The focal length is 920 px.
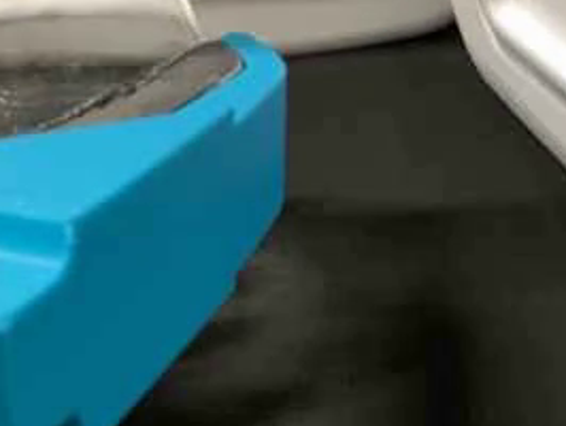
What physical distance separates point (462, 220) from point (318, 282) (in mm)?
45

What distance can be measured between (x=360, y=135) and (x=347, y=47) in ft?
0.182

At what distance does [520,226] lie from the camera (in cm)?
25.3

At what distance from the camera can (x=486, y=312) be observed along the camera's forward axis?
0.232 m

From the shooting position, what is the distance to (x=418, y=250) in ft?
0.835

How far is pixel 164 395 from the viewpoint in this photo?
233 mm

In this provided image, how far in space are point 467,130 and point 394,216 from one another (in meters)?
0.045

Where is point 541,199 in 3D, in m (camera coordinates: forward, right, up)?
(0.260, 0.074, 0.004)

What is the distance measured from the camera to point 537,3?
25.5cm

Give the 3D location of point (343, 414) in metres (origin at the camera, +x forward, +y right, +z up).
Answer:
(0.218, 0.014, -0.047)

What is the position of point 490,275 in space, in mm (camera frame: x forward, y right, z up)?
(242, 55, -17)

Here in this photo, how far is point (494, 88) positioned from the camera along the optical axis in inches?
11.57

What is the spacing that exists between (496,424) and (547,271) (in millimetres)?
51

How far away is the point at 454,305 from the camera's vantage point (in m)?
0.236

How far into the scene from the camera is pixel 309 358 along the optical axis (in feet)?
0.764

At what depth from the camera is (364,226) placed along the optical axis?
0.266 meters
